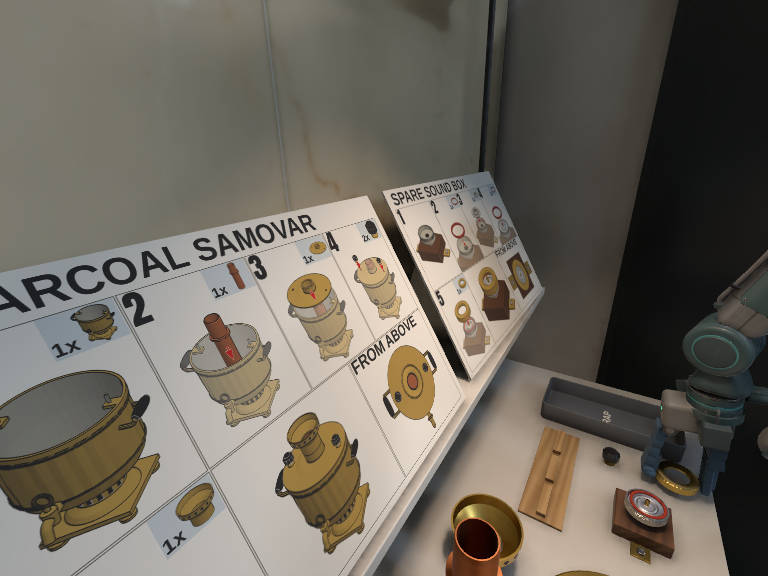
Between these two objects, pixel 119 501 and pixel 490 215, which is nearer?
pixel 119 501

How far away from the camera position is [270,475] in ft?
0.903

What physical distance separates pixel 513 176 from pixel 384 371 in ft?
2.875

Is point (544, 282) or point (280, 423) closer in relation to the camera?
point (280, 423)

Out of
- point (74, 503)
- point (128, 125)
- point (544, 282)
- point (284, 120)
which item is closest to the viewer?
point (74, 503)

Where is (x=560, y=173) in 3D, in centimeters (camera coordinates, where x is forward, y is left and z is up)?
(100.4, -48.3, 31.3)

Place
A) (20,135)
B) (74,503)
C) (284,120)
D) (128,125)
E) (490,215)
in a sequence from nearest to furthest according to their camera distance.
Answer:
(74,503), (20,135), (128,125), (284,120), (490,215)

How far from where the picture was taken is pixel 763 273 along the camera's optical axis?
450 mm

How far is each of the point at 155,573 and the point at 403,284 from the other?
0.351 meters

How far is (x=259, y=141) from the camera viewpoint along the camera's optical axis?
1.304 feet

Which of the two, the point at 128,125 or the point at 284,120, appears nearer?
the point at 128,125

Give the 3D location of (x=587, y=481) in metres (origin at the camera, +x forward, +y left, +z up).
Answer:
(0.629, -0.349, -0.332)

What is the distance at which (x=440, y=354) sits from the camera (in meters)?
0.486

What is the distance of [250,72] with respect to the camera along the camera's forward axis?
37.4cm

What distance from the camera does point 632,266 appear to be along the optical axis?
90.7 cm

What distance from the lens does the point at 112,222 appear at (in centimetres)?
29.6

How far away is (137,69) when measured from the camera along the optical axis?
0.292m

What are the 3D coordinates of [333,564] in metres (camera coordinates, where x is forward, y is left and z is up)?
(0.289, 0.040, -0.217)

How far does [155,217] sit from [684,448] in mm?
867

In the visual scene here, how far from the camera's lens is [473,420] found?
775 millimetres

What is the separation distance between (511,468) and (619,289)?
57.5cm

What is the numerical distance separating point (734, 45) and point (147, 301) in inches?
39.62

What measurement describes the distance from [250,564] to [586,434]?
69.7 cm
